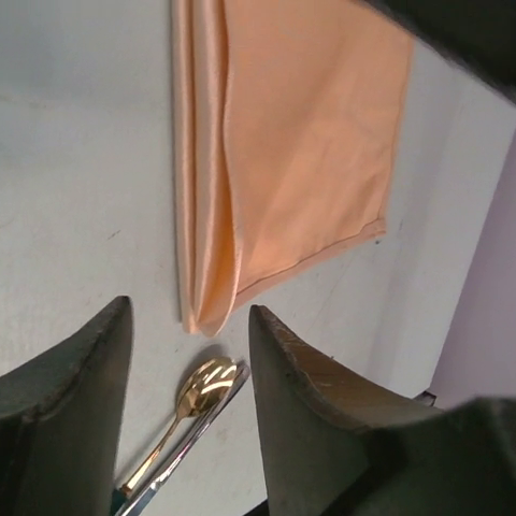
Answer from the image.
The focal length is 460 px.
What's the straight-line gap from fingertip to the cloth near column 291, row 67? about 18.4 cm
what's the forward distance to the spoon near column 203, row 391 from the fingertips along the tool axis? about 4.1 cm
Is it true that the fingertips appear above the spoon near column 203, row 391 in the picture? yes
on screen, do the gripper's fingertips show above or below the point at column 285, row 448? above
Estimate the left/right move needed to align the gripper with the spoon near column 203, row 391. right by 0.7 cm
